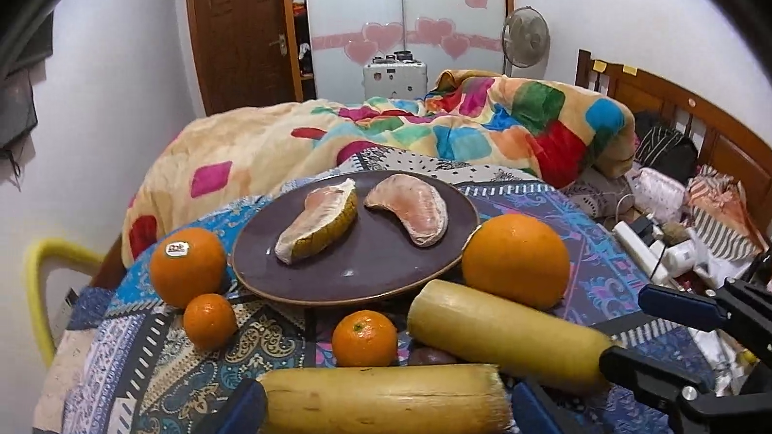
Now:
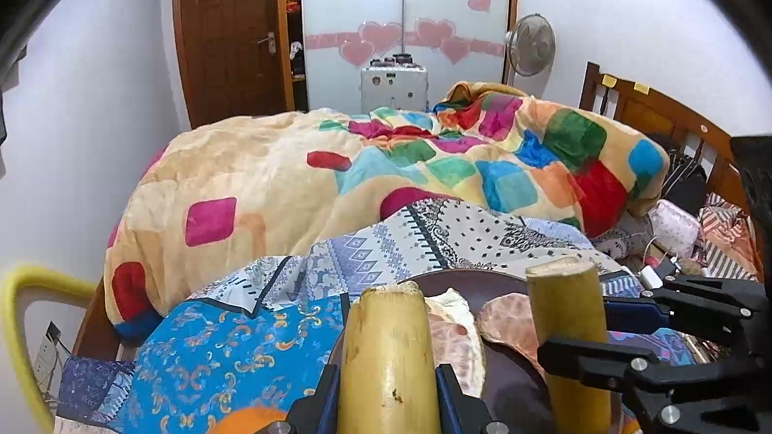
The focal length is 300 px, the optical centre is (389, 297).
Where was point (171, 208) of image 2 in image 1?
[182, 174]
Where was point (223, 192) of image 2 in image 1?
[222, 159]
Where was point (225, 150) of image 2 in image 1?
[228, 131]
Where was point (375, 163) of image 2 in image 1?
[341, 129]
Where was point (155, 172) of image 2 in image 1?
[171, 148]
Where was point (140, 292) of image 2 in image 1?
[151, 239]
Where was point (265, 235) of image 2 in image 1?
[249, 185]
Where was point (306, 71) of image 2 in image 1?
[314, 70]
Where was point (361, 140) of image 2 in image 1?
[346, 121]
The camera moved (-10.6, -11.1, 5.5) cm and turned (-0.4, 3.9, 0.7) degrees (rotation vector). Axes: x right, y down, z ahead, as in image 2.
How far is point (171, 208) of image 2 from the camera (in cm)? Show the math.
Match in image 1: (182, 174)
Lens distortion: too large to triangulate
Estimated depth ≈ 40.2 cm
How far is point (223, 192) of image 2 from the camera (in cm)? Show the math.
Match in image 1: (222, 159)
Lens distortion: too large to triangulate
Estimated depth ≈ 41.4 cm
